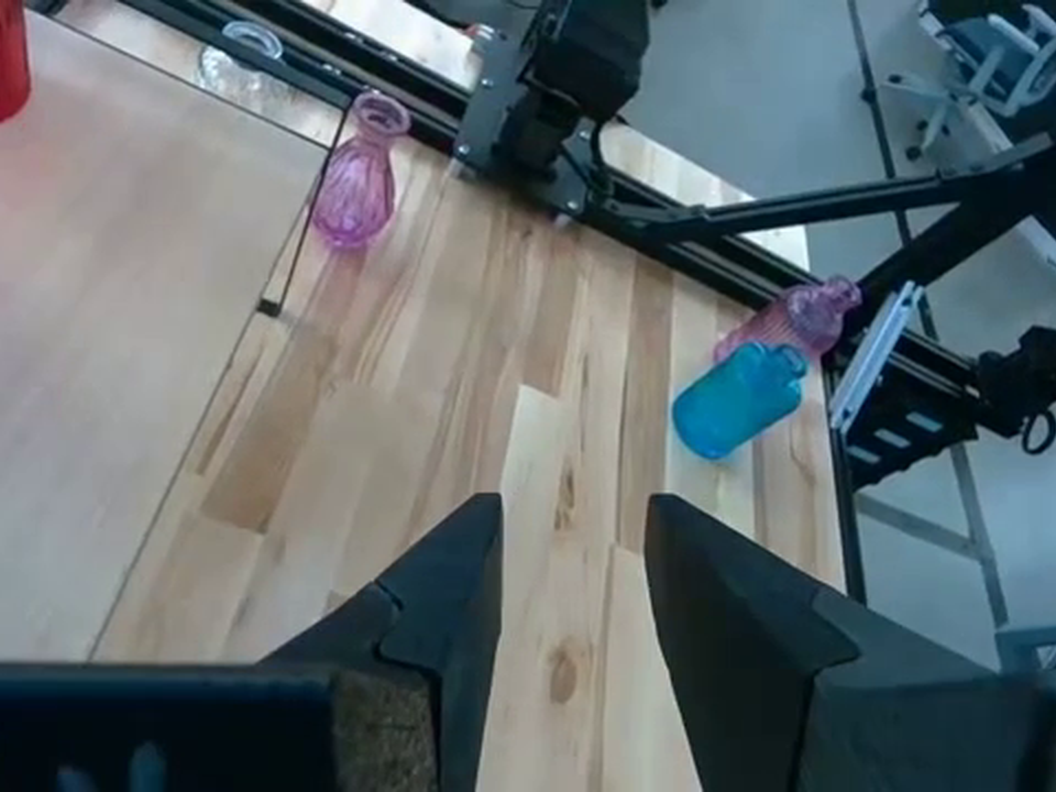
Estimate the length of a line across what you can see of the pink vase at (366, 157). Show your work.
Actual size: about 11.0 cm
Edge pixels: (343, 250), (382, 96)
Apparent size = sqrt((382 - 343)^2 + (250 - 96)^2) = 159 px
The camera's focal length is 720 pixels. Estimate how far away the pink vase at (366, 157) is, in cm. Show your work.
Distance from the camera = focal length * actual size / apparent size = 720 * 11.0 / 159 = 49.8 cm
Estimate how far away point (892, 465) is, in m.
0.86
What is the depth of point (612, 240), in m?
0.68
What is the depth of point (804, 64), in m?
3.35
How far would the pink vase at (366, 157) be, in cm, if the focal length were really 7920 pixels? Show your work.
Distance from the camera = focal length * actual size / apparent size = 7920 * 11.0 / 159 = 547.9 cm
